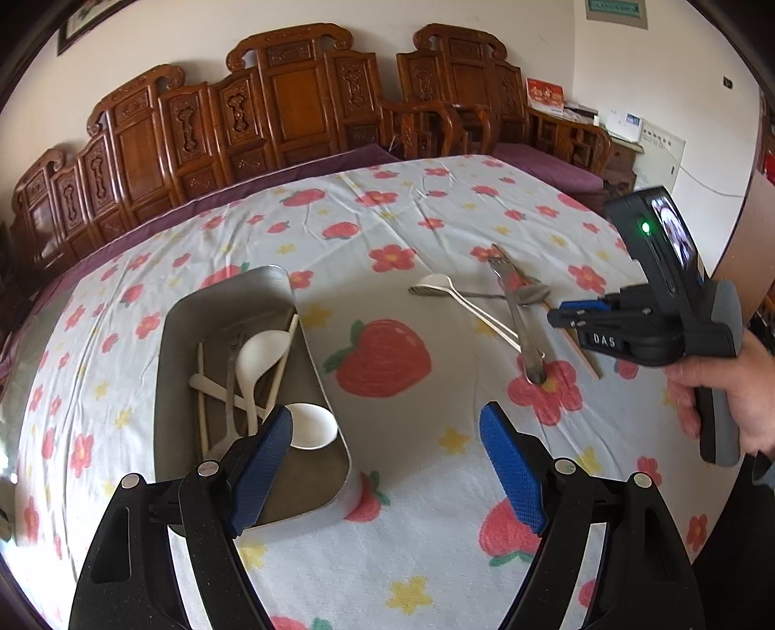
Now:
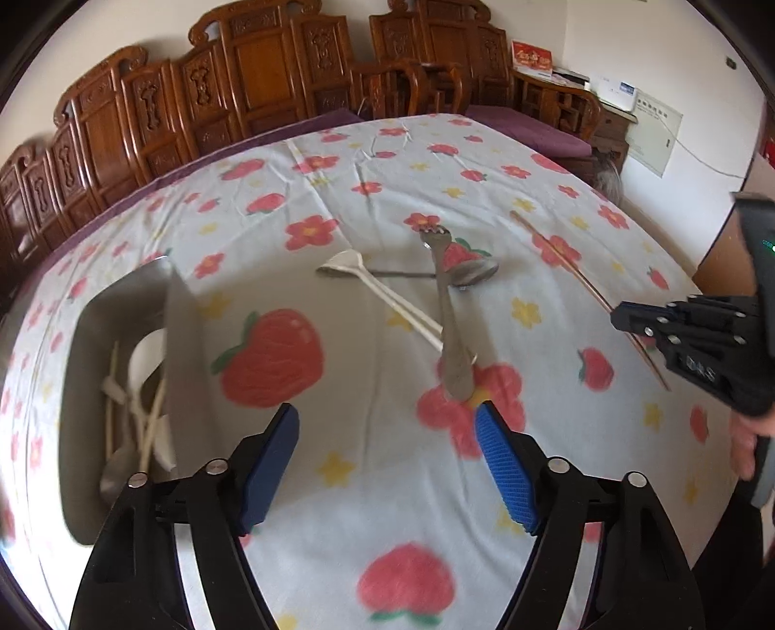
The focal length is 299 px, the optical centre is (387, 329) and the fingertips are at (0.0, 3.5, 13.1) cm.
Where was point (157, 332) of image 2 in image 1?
[270, 332]
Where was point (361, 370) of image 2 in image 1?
[462, 366]
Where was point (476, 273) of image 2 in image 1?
[535, 295]
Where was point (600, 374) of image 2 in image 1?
[629, 367]
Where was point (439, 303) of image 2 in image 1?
[511, 317]
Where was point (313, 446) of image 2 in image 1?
[433, 425]
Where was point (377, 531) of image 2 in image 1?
[492, 487]
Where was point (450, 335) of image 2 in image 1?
[524, 340]
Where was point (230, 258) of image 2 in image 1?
[319, 275]
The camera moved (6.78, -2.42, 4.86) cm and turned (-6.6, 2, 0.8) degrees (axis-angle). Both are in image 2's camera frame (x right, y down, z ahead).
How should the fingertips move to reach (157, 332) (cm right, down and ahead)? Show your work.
In image 1: (270, 332)
Lens distortion: too large to triangulate
Depth ~ 17.0 cm
Right of the camera ~ -16.8 cm
Down from the camera ~ 0.2 cm
Offset = (right, down, depth) - fingertips = (-16.8, 0.2, 17.0) - (0.0, 3.5, 13.1) = (-16.8, -3.3, 3.9) cm
Between the fingers? no
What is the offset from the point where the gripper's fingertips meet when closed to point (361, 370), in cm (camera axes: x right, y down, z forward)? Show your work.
In image 1: (462, 366)
Lens distortion: small
Corrected for the turn = (462, 366) rotated by (6.6, -2, -0.8) degrees = (451, 330)
Parallax in x = 451 - 361 = 90 px
Pixels from centre = 451 - 387 = 64 px
Depth = (focal length * move right - pixels from centre * move ahead) / parallax = (299 * 6.78 - 64 * 4.86) / 90 = (2027.22 - 311.04) / 90 = 1716.18 / 90 = 19.1 cm
Right of the camera = (x - centre x) * depth / focal length = (361 - 387) * 19.1 / 299 = -1.7 cm
Down from the camera = (y - centre y) * depth / focal length = (370 - 329) * 19.1 / 299 = 2.6 cm
Offset = (right, down, depth) - fingertips = (-1.7, 2.6, 19.1) - (0.0, 3.5, 13.1) = (-1.7, -0.9, 6.0) cm
Between the fingers? no
